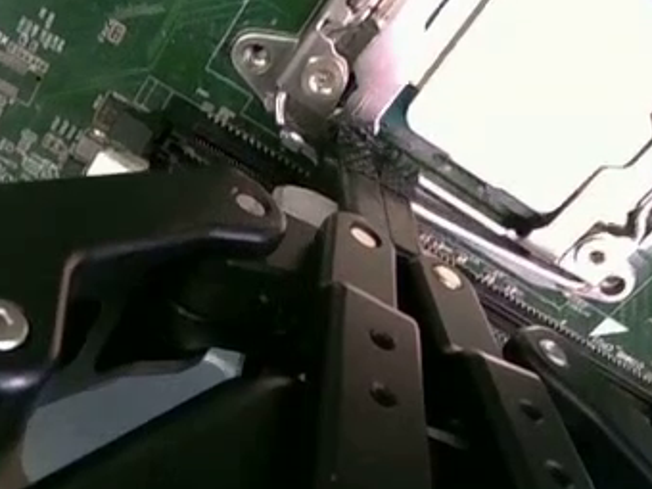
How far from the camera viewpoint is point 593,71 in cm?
14.0

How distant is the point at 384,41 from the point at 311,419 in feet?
0.269

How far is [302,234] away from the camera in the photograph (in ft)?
0.394

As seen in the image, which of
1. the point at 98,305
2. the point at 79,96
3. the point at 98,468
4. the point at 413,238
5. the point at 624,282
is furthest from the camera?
the point at 624,282

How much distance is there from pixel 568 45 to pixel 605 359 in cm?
8.2

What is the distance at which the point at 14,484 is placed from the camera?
69 mm

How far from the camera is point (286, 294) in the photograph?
109 mm

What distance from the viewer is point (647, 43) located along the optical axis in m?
0.137

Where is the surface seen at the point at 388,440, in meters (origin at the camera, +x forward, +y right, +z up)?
(0.077, 0.006, -0.020)

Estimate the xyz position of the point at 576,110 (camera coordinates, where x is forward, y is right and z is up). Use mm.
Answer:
(144, 47, 25)

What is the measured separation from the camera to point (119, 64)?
0.148 meters

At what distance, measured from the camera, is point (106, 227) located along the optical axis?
0.303ft

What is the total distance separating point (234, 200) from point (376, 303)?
2.7 centimetres

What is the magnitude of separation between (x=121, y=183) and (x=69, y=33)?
5.8 centimetres

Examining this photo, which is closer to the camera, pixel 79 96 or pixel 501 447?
pixel 501 447

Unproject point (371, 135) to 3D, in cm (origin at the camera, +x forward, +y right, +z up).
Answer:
(14.9, 0.9, 2.1)

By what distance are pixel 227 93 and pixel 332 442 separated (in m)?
0.094

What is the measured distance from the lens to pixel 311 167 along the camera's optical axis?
0.519ft

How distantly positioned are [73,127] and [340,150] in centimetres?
5.6

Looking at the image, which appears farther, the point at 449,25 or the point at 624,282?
the point at 624,282

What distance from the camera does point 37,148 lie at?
0.158 meters

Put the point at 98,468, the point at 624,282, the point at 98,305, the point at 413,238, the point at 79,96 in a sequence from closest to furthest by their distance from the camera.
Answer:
the point at 98,468 < the point at 98,305 < the point at 413,238 < the point at 79,96 < the point at 624,282

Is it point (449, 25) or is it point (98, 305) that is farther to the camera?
point (449, 25)
